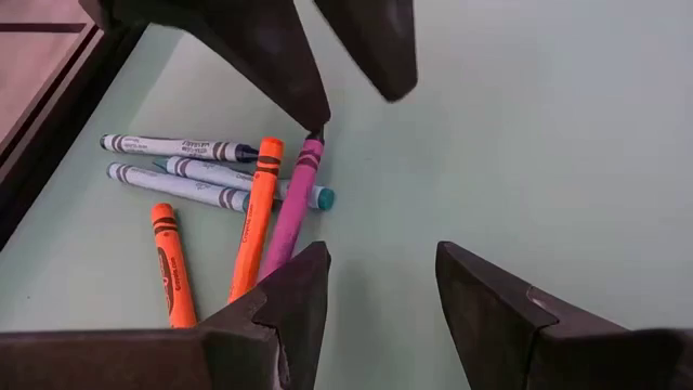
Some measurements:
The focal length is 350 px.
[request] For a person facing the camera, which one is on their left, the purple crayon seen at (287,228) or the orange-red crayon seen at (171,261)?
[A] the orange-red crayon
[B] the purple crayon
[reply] [B] the purple crayon
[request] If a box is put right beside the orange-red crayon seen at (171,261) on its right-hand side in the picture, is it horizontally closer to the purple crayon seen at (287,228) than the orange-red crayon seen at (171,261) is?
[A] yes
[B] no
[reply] [A] yes
